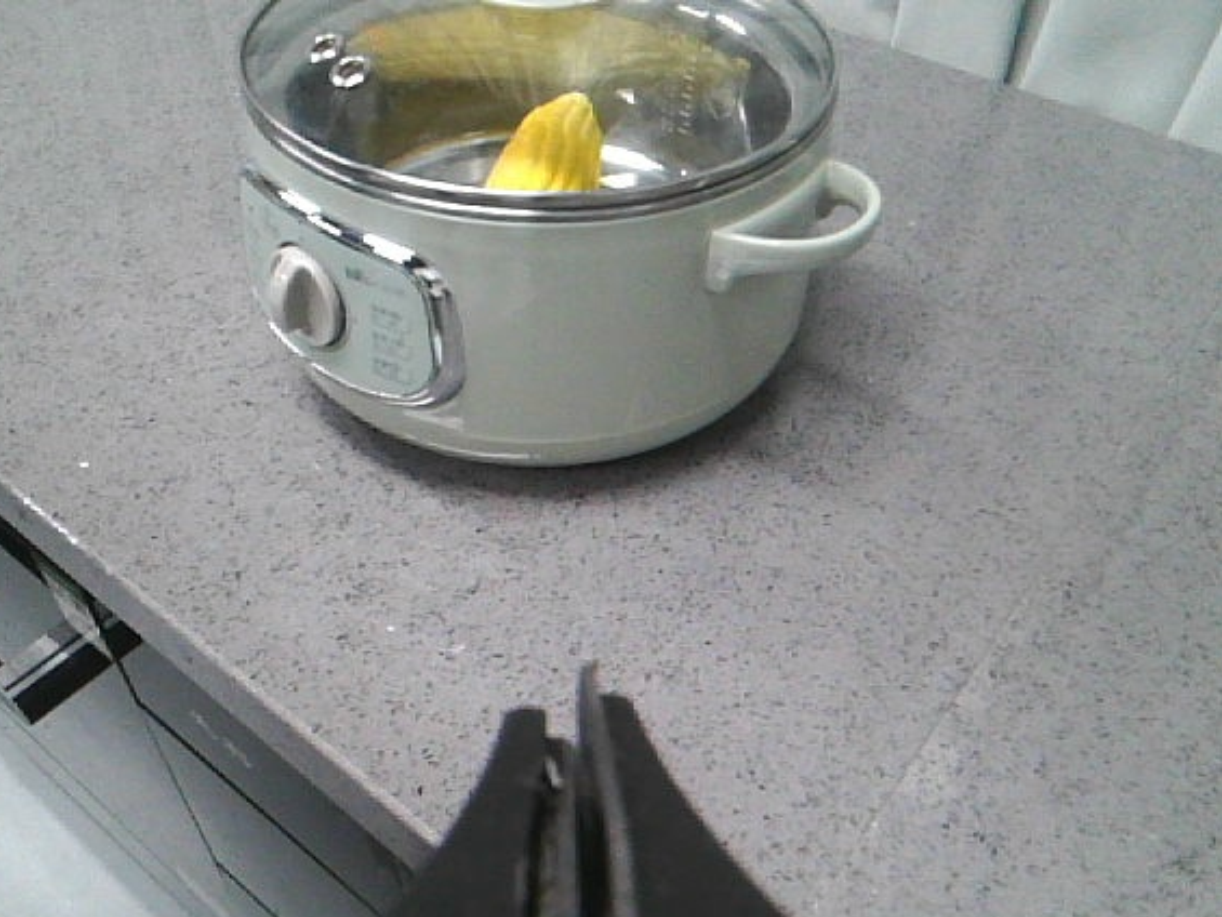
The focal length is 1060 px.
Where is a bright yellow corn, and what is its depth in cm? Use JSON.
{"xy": [548, 145], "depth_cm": 48.0}
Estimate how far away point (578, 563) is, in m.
0.424
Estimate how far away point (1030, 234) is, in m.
0.595
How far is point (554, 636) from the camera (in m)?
0.399
